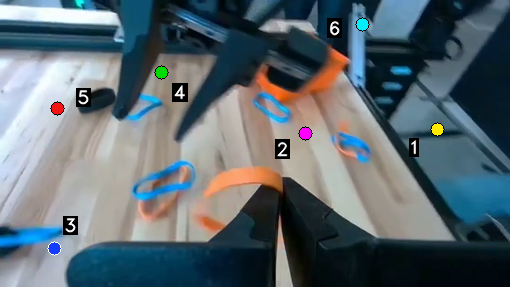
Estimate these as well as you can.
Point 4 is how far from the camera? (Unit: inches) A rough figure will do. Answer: About 18 inches.
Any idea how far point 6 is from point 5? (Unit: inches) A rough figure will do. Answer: About 21 inches.
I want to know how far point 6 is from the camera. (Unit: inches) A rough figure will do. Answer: About 19 inches.
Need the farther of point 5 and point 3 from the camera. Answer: Point 5.
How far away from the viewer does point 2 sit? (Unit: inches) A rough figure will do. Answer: About 15 inches.
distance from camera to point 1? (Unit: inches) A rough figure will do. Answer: About 71 inches.
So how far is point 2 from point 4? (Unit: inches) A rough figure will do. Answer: About 11 inches.
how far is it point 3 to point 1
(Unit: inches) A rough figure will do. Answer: About 84 inches.
